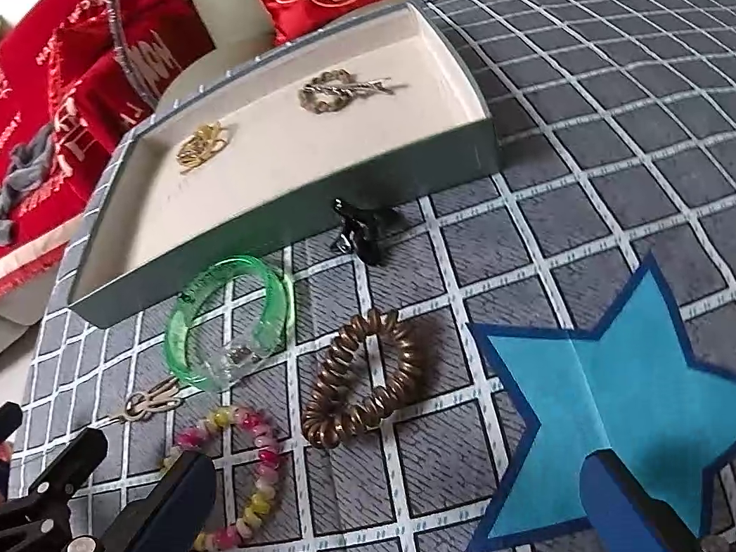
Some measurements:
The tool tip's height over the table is 3 centimeters.
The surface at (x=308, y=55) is 2 centimeters above the table.
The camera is 15 centimeters above the table.
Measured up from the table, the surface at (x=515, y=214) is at 0 centimeters.
